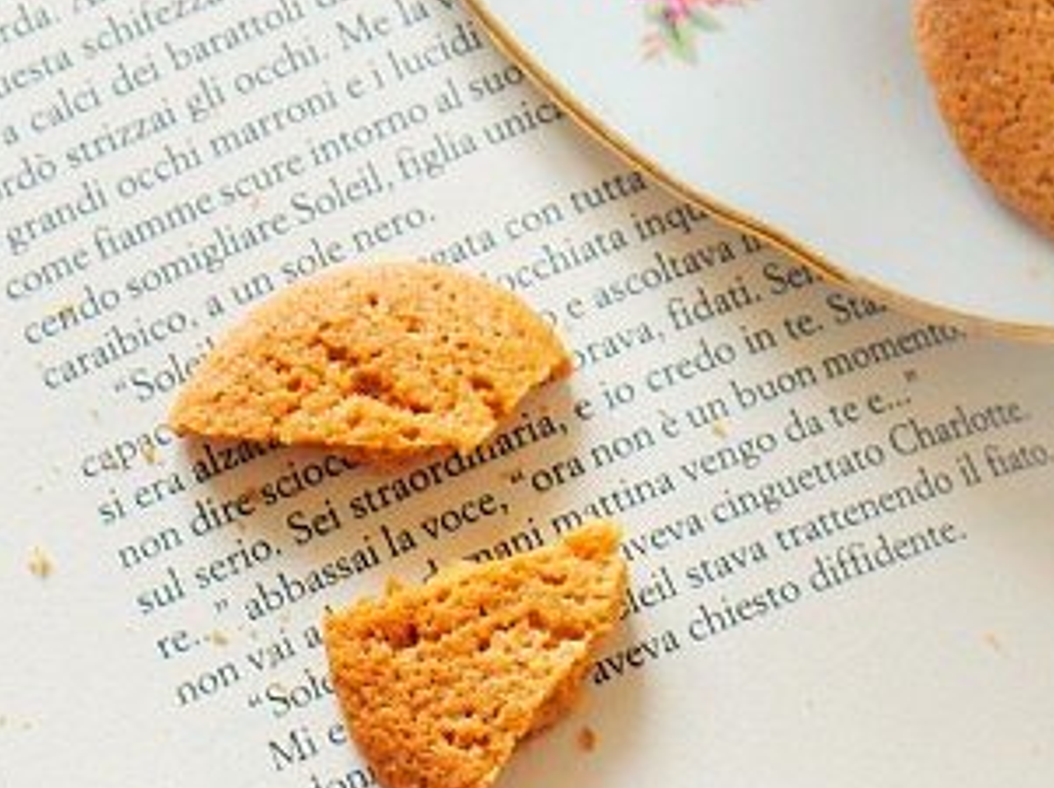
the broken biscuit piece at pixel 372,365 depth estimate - 47 centimeters
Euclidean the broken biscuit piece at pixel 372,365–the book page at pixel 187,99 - 3 centimeters
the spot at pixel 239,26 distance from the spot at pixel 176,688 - 7 centimeters
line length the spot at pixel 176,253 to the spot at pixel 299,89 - 2 centimeters
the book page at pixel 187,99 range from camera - 48 centimeters
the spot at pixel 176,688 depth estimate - 47 centimeters
